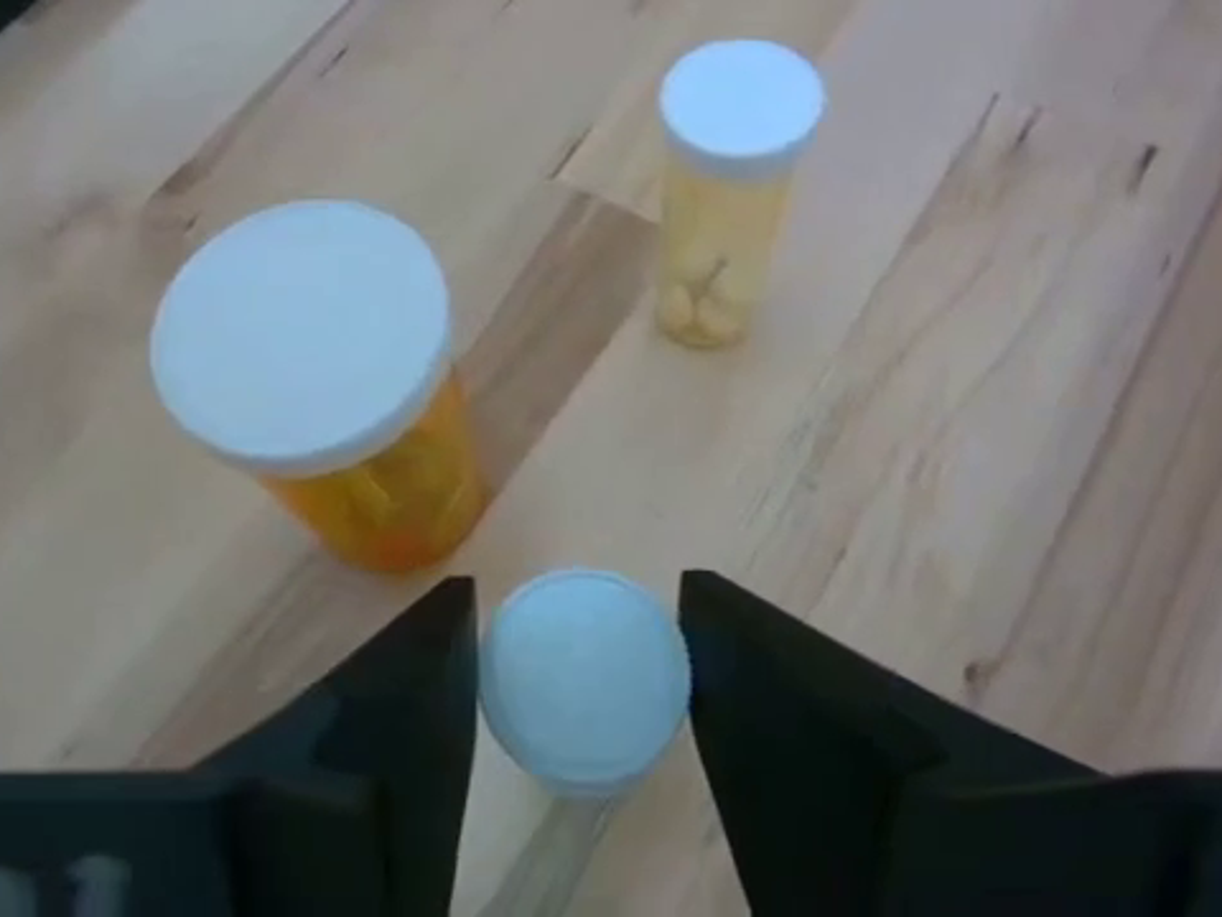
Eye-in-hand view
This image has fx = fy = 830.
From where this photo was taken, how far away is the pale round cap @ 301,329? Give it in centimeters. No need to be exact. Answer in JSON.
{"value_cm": 12}

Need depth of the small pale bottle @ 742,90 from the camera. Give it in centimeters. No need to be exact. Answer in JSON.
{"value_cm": 14}

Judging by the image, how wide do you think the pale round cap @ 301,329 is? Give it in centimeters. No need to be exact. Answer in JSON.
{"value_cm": 5}

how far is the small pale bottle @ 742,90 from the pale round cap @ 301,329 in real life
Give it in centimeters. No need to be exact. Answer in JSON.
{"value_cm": 8}

